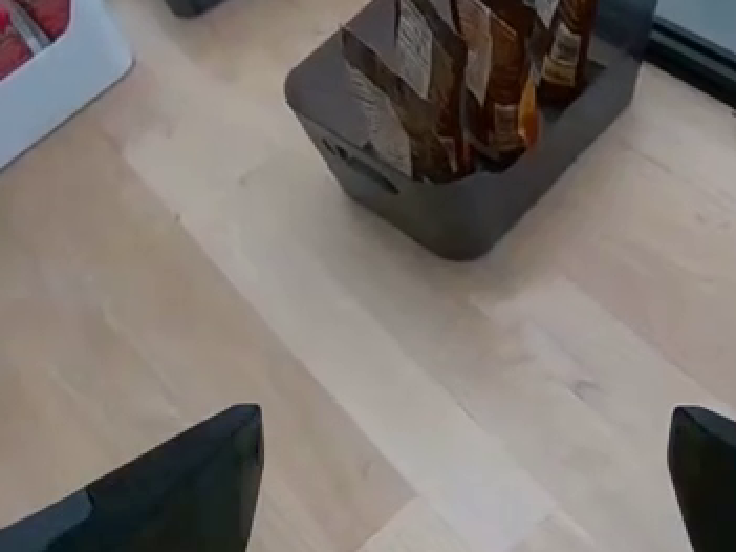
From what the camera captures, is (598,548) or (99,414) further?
(99,414)

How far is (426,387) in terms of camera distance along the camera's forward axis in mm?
363

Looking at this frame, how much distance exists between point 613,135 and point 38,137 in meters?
0.42

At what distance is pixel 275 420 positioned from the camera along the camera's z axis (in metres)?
0.37

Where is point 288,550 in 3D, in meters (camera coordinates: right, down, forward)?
(-0.040, 0.138, 0.334)

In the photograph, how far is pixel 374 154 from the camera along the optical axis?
1.267ft

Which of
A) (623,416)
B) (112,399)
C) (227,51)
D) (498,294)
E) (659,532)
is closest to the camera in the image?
(659,532)

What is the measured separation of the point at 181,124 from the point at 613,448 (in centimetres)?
38.4

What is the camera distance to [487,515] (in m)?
0.32

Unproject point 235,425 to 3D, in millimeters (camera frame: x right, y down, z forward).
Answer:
(-19, 21, 96)

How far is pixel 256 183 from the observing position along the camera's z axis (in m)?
0.47

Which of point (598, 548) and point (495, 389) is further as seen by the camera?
point (495, 389)

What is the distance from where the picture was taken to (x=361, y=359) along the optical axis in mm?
382

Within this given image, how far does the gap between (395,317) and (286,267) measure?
8.2 cm

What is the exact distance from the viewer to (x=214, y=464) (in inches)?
3.32

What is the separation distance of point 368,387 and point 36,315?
9.39 inches

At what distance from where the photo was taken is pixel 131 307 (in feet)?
1.45

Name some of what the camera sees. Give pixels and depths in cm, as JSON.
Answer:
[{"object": "dark bin", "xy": [451, 208], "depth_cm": 34.8}]
